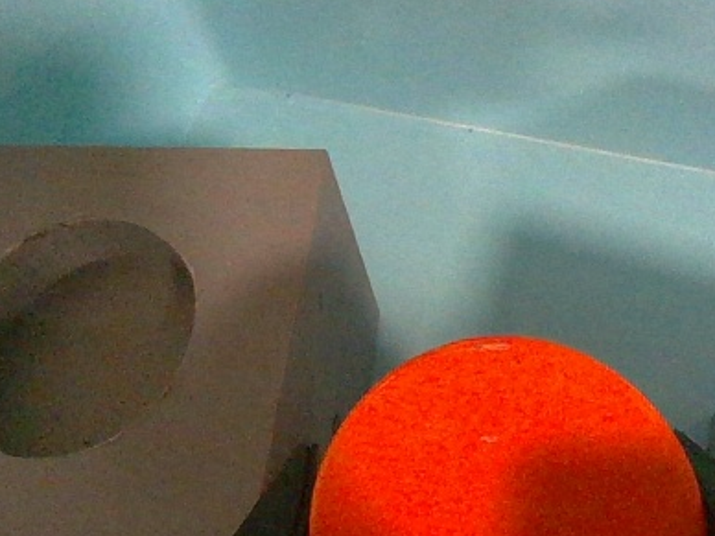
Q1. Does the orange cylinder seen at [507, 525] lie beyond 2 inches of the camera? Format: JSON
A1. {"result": true}

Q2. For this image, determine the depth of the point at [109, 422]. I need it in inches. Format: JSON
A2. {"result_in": 5.5}

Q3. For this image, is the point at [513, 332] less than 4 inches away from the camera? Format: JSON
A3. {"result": false}

